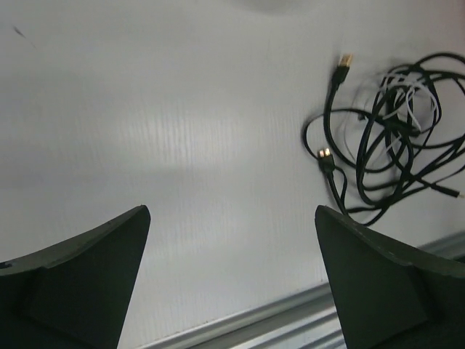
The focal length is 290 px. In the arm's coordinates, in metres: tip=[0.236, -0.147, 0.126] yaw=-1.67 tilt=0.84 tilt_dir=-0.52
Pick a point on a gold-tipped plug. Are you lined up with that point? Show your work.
Gold-tipped plug: pixel (345, 61)
Where the gripper would land if lowered straight down: (166, 183)
Gap right in the picture ≈ 0.196 m
Gap up in the picture ≈ 0.125 m
Picture right, in the arm's axes = (cos(yaw), sin(yaw)) = (cos(-1.67), sin(-1.67)) = (-0.099, -0.995)
Picture up, in the arm's axes = (-sin(yaw), cos(yaw)) = (0.995, -0.099)
Move = gap right × picture right + gap up × picture up = 0.196 × (-0.099, -0.995) + 0.125 × (0.995, -0.099) = (0.105, -0.207) m
Goal = tip + move = (0.236, -0.147) + (0.105, -0.207) = (0.341, -0.354) m
Length of the move = √(0.105² + (-0.207)²) = 0.232 m
Lined up (within 0.02 m)? 0.232 ≥ 0.02, so no
